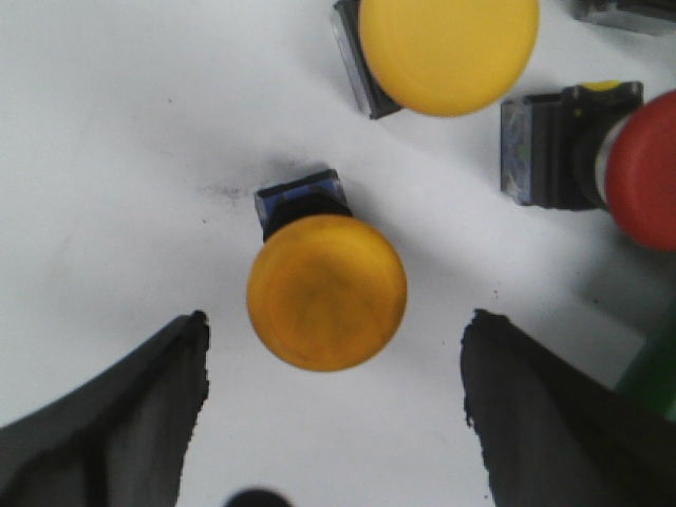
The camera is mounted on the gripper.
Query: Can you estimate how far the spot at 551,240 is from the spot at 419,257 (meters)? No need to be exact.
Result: A string stretched from the spot at 419,257 to the spot at 551,240 would measure 0.05 meters.
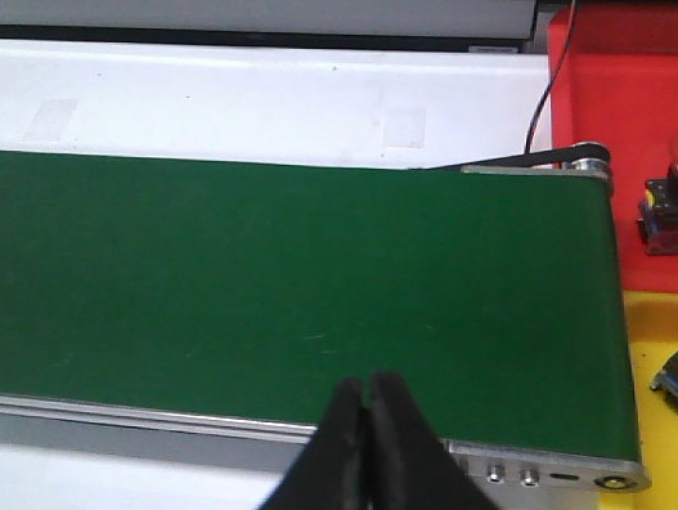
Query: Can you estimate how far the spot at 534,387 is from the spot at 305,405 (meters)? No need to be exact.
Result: A string stretched from the spot at 305,405 to the spot at 534,387 would measure 0.10 meters.
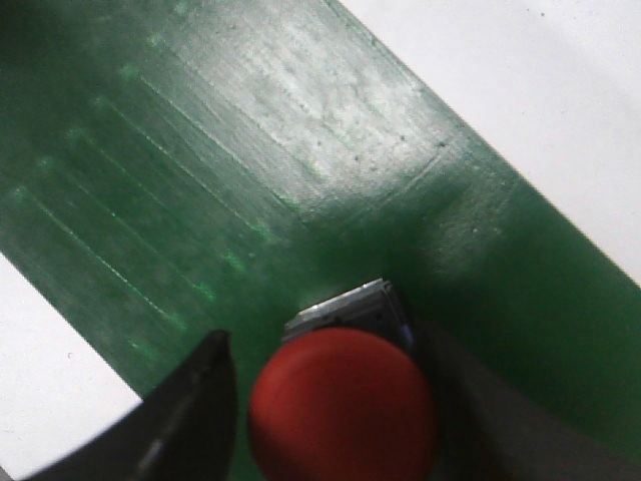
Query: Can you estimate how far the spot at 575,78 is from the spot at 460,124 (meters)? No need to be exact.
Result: A string stretched from the spot at 460,124 to the spot at 575,78 would measure 0.10 meters.
